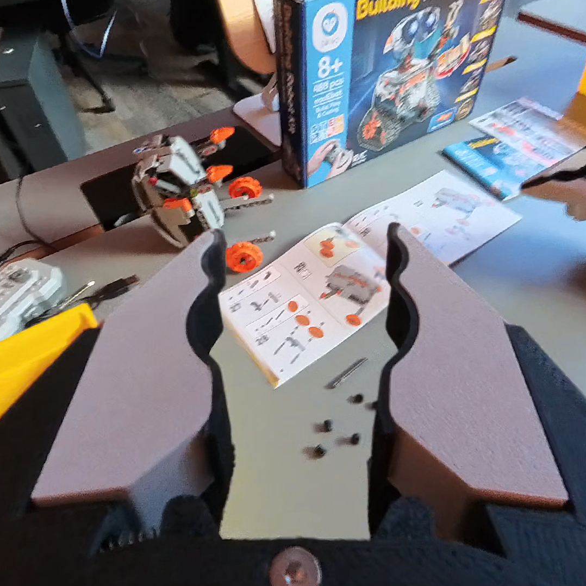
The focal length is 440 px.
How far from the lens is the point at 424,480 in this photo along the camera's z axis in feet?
0.224

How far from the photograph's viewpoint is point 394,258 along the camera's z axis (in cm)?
12.1

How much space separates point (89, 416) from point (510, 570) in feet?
0.213

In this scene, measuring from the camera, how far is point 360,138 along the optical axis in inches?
22.21

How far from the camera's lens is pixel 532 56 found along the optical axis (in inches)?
31.31

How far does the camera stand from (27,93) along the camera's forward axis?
1.412 metres

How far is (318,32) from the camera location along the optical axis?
429 mm

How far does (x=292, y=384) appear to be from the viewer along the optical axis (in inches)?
15.84

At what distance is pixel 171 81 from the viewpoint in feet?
7.440

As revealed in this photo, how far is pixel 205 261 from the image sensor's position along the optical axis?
0.382 feet

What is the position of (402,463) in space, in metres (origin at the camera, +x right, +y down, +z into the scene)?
(0.018, 0.027, 0.071)

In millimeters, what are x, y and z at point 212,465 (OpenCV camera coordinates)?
(-13, 29, 76)

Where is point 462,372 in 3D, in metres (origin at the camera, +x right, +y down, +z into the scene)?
(0.032, 0.014, 0.081)

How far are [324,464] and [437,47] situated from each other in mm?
502
